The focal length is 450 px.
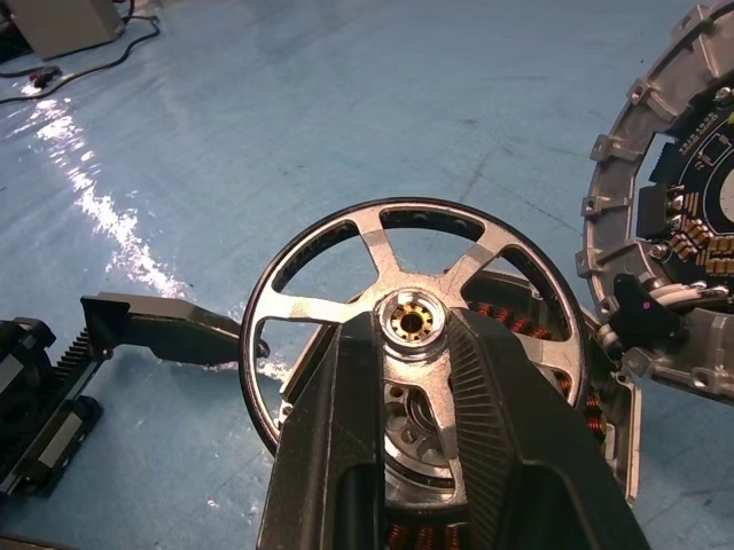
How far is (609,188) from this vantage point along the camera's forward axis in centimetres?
13.0

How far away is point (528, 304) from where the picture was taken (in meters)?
0.121

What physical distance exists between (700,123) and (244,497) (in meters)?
0.171

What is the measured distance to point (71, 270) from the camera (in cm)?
26.7

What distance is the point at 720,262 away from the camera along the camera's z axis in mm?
100

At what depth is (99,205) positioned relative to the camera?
0.315 m

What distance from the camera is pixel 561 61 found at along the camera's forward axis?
30.2 centimetres

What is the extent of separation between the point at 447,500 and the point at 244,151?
28.3cm

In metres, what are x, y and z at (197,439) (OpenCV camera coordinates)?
(-0.062, 0.062, 0.171)

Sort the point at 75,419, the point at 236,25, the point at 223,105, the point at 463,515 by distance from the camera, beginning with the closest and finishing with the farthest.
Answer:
the point at 463,515, the point at 75,419, the point at 223,105, the point at 236,25

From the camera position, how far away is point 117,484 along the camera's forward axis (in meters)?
0.166

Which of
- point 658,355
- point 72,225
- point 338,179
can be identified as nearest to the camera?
point 658,355

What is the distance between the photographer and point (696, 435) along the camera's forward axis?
13.3 centimetres

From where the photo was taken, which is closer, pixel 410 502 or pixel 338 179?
pixel 410 502

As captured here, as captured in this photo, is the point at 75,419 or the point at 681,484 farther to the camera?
the point at 75,419

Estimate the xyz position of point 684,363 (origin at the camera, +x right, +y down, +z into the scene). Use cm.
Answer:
(7.4, 2.0, 10.2)

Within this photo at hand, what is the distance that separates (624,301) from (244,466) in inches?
5.18

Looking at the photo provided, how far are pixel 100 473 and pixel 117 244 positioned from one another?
0.494ft

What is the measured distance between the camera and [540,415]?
6.5cm

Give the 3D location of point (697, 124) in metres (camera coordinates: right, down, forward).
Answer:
(0.083, -0.038, 0.110)

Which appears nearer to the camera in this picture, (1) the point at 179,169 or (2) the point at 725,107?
(2) the point at 725,107

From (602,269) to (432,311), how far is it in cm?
6.1

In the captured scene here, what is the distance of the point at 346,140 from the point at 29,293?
8.39 inches
